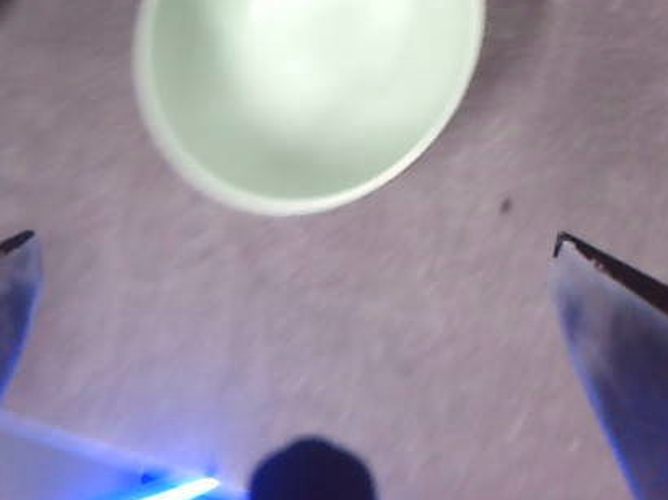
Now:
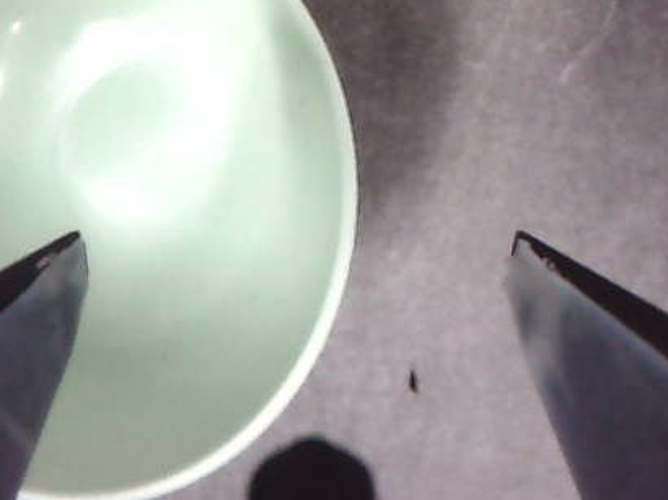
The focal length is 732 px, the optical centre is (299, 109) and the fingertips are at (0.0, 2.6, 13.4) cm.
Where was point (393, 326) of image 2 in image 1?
[494, 168]
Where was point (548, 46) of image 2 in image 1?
out of view
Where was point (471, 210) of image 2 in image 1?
[552, 90]
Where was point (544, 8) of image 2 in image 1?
out of view
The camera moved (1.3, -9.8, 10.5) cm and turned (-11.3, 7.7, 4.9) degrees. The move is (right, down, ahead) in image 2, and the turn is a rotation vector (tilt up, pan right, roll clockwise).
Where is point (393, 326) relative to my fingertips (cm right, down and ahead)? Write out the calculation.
Same point in image 1: (494, 168)
Lens distortion: small
Without the rotation = (494, 168) rotated by (11.3, -7.7, -4.9) degrees = (390, 11)
Shift in y = 11 - 326 = -315 px
Pixels from centre = 11 - 109 = -98 px
Depth = (focal length * move down - pixels from centre * move ahead) / shift = (732 * (-9.8) - (-98) * 10.5) / (-315) = (-7173.6 - (-1029)) / (-315) = -6144.6 / (-315) = 19.5 cm
Right of the camera = (x - centre x) * depth / focal length = (393 - 299) * 19.5 / 732 = 2.5 cm
Down from the camera = (y - centre y) * depth / focal length = (326 - 109) * 19.5 / 732 = 5.8 cm
From the fingertips = (right, down, depth) - fingertips = (2.5, 5.8, 19.5) - (0.0, 2.6, 13.4) = (2.5, 3.2, 6.1) cm
If I closed now, would that point be between the fingertips? no
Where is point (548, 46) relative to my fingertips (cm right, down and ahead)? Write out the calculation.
Same point in image 1: out of view, so can't triangulate
Depth ≈ 18.3 cm
Right of the camera = (x - centre x) * depth / focal length = (548 - 299) * 18.3 / 732 = 6.2 cm
Down from the camera = (y - centre y) * depth / focal length = (46 - 109) * 18.3 / 732 = -1.6 cm
From the fingertips = (right, down, depth) - fingertips = (6.2, -1.6, 18.3) - (0.0, 2.6, 13.4) = (6.2, -4.2, 4.9) cm
If I closed now, would that point be between the fingertips? no
